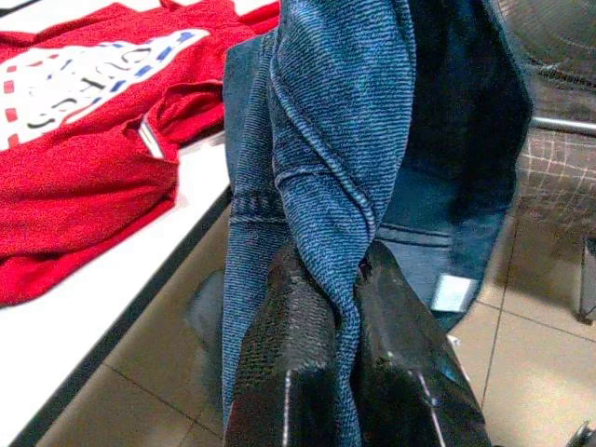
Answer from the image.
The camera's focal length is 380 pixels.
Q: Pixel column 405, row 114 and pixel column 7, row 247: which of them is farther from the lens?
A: Between pixel column 405, row 114 and pixel column 7, row 247, the one lying at greater depth is pixel column 7, row 247.
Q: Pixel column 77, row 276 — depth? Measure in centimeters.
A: Pixel column 77, row 276 sits 25.7 cm from the camera.
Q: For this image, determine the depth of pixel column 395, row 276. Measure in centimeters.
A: The distance from the camera to pixel column 395, row 276 is 7.5 cm.
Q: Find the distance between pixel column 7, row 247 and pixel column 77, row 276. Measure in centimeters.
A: The straight-line distance between pixel column 7, row 247 and pixel column 77, row 276 is 5.0 cm.
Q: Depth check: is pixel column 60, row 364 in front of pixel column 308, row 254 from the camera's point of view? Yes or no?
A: No.
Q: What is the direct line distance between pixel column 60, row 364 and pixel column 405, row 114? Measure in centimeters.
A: The real-world distance between pixel column 60, row 364 and pixel column 405, row 114 is approximately 23.2 cm.
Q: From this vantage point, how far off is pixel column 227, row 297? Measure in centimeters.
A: The camera depth at pixel column 227, row 297 is 11.4 cm.
